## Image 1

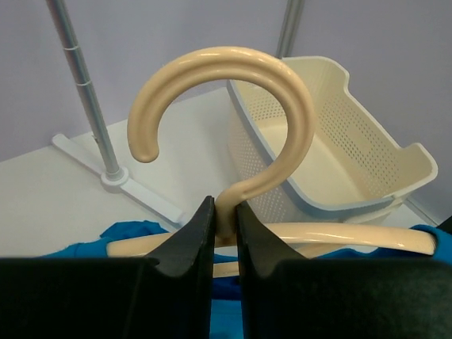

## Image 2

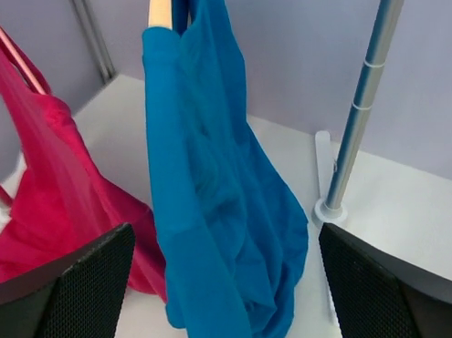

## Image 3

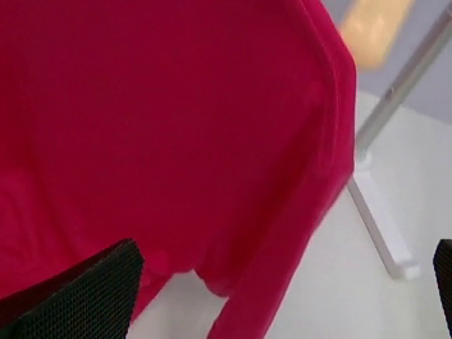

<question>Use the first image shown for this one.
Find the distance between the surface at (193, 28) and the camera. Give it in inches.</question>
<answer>27.8 inches</answer>
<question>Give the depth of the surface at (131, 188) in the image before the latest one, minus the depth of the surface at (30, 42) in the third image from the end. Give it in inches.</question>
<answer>4.9 inches</answer>
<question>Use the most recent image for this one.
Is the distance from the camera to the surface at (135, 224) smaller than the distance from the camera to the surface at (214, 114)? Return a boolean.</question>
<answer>False</answer>
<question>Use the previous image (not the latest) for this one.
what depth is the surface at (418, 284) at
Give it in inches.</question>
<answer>3.2 inches</answer>
